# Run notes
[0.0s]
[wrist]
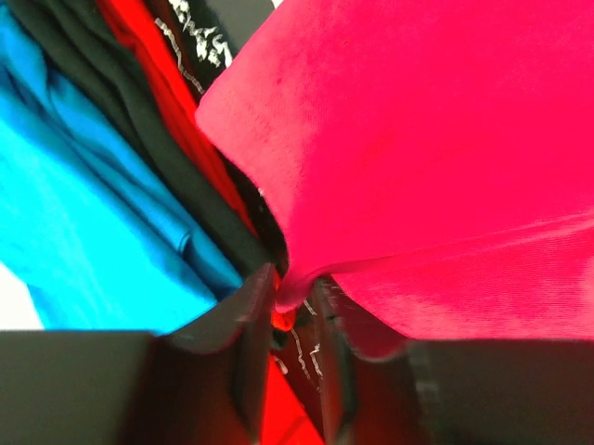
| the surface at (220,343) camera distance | 6.8 cm |
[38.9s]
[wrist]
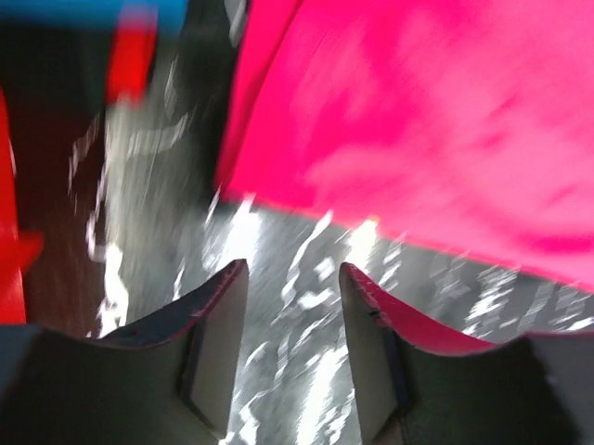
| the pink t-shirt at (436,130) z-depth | 18.5 cm |
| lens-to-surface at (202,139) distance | 16.0 cm |
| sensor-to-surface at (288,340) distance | 22.0 cm |
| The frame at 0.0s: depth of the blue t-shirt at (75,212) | 18.5 cm |
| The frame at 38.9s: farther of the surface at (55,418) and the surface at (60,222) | the surface at (60,222) |
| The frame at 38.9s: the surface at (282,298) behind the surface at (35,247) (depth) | 6.1 cm |
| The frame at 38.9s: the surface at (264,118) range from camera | 15.8 cm |
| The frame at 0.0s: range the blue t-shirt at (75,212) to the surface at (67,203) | 0.6 cm |
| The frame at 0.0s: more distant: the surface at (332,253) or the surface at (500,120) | the surface at (332,253) |
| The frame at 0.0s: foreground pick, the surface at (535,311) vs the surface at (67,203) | the surface at (535,311) |
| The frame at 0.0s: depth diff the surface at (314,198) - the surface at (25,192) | -9.9 cm |
